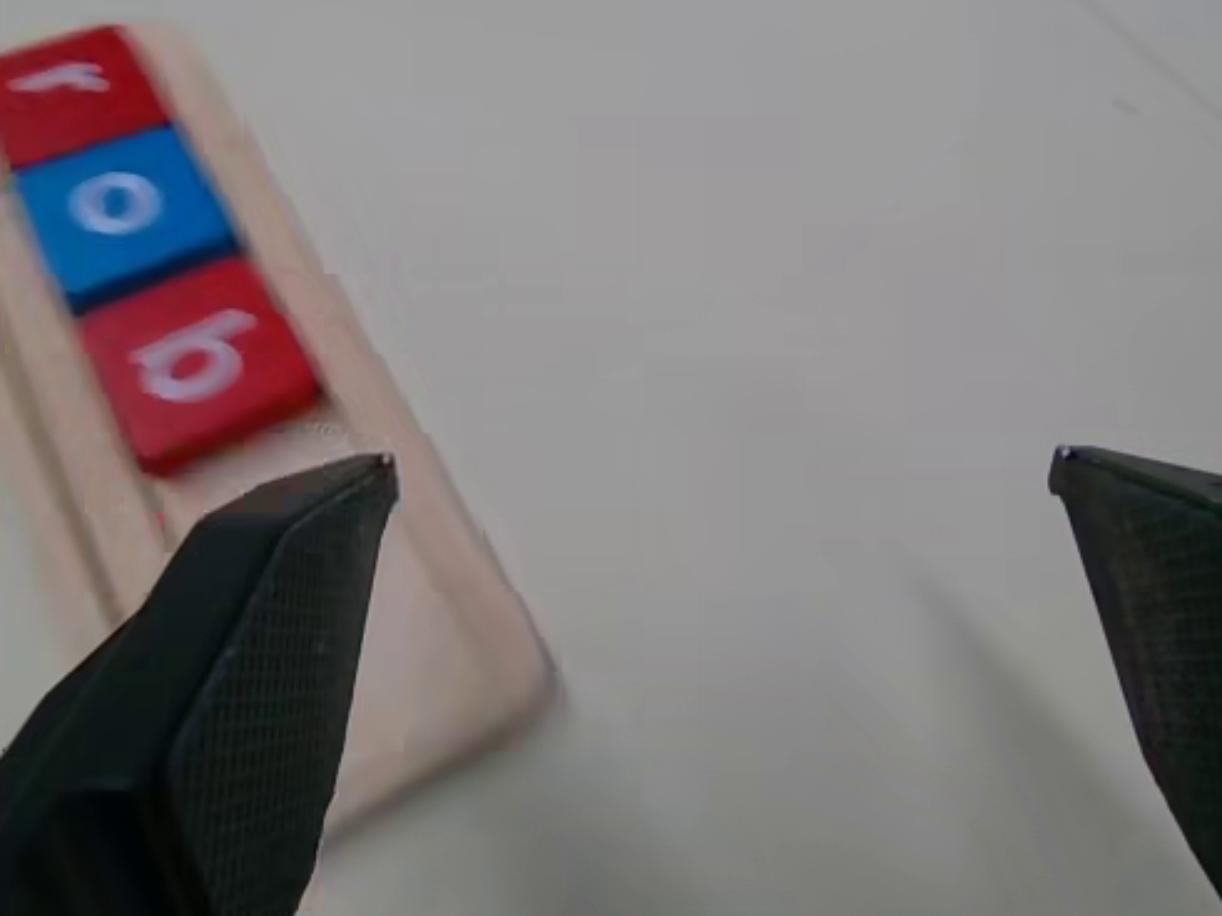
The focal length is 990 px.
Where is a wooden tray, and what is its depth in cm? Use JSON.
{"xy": [456, 673], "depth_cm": 16.0}
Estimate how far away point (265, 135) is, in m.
0.208
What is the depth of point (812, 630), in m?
0.172
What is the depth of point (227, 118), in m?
0.208
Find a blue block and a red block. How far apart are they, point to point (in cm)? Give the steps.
Blue block: pixel (125, 212), depth ≈ 18.2 cm
Red block: pixel (197, 357), depth ≈ 17.2 cm
Difference across the image ≈ 3.3 cm
Depth difference = 18.2 − 17.2 = 1.0 cm
Total distance = √(difference across the image² + depth difference²) = √(3.3² + 1.0²) = 3.4 cm
